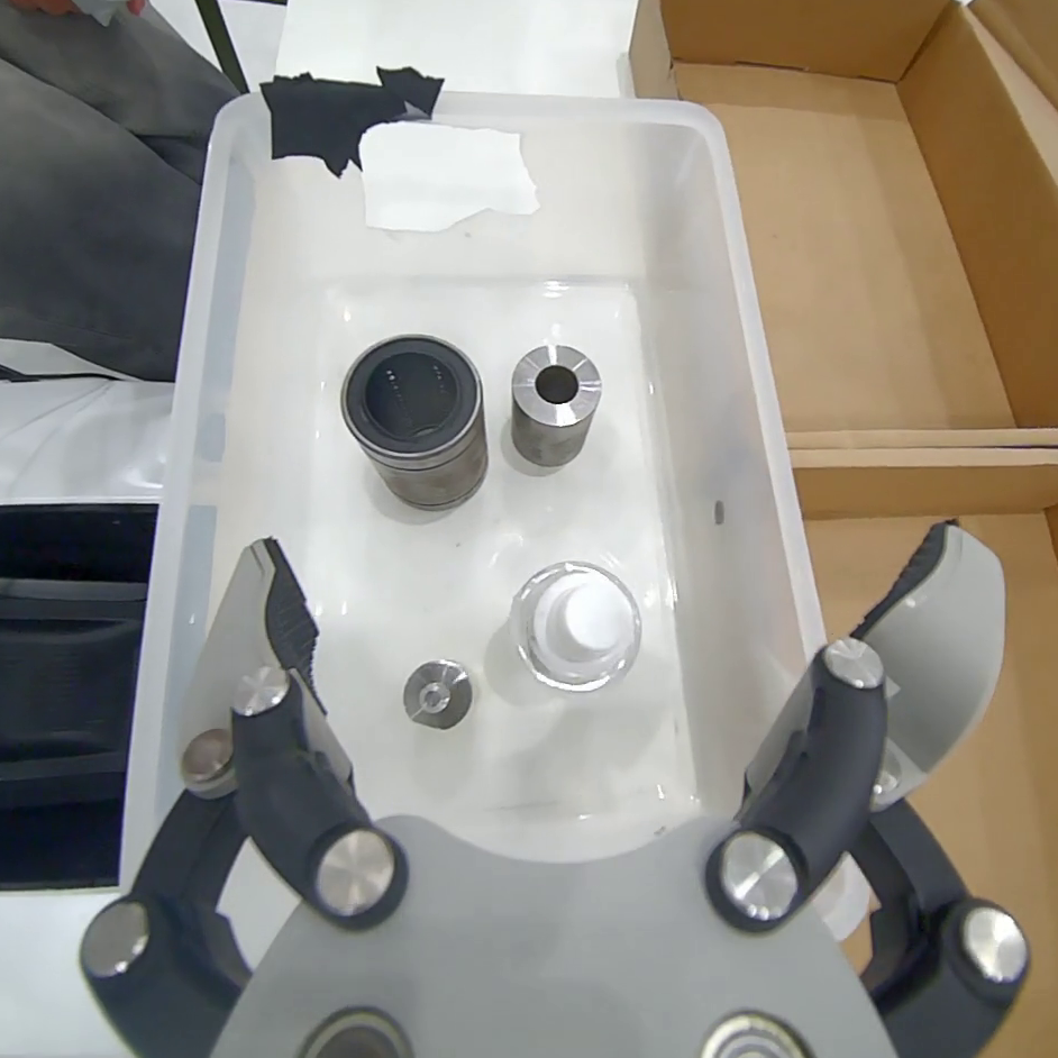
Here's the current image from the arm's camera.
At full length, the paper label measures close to 0.071 metres.
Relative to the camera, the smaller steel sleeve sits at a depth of 0.224 metres.
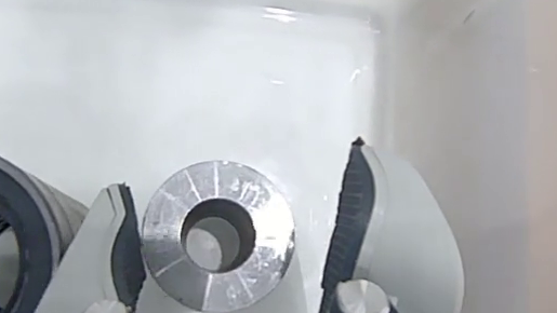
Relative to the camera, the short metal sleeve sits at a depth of 0.128 metres.
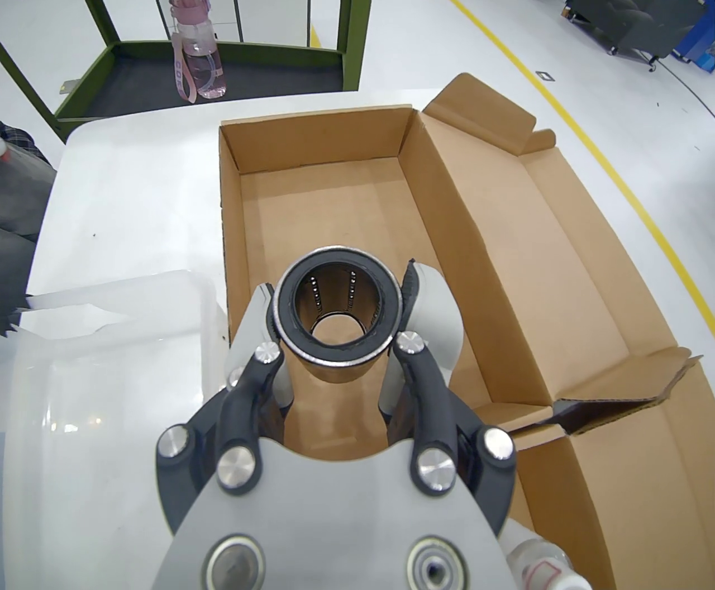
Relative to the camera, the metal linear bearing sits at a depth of 0.099 metres.
